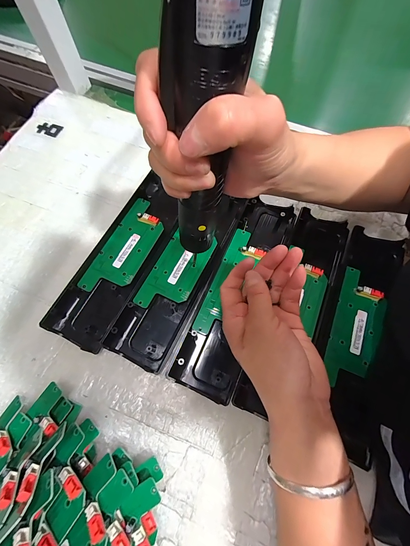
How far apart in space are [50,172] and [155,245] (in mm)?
211

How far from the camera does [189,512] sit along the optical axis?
22.0 cm

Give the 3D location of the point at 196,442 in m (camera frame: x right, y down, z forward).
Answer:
(-0.008, 0.164, 0.239)

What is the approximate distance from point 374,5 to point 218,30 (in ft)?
2.66

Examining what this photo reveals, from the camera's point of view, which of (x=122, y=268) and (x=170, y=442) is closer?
(x=170, y=442)

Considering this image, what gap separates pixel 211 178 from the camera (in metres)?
0.15

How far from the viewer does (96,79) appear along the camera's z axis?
0.45 m

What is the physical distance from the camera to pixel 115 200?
0.34 metres

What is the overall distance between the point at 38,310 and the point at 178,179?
0.804 ft

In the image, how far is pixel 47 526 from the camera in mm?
181

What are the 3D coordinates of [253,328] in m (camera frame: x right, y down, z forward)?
(0.036, 0.042, 0.186)

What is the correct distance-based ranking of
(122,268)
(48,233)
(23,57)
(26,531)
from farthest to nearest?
1. (23,57)
2. (48,233)
3. (122,268)
4. (26,531)

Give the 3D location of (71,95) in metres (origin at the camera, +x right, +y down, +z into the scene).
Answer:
(-0.231, -0.306, 0.426)

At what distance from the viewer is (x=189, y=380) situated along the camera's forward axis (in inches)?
10.04

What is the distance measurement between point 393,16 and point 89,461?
997 millimetres

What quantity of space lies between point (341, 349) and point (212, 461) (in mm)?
170

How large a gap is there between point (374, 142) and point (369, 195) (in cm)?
4.8

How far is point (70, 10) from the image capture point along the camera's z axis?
0.86 metres

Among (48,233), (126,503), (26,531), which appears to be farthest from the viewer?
(48,233)

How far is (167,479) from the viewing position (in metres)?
0.23

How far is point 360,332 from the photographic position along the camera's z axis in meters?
0.27

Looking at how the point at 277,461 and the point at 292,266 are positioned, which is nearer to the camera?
the point at 277,461

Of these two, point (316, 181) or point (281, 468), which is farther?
point (316, 181)
